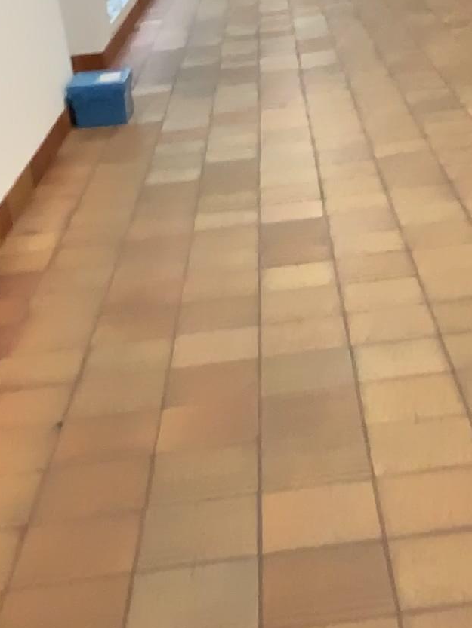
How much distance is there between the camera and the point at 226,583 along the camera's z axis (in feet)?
7.71

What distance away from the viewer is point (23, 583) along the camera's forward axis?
246 cm

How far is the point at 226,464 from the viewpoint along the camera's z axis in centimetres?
280

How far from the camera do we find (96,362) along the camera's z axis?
3.45 meters

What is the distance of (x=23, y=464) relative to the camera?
2951 millimetres

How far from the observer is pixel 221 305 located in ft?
12.2

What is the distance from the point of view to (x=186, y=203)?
4758 mm
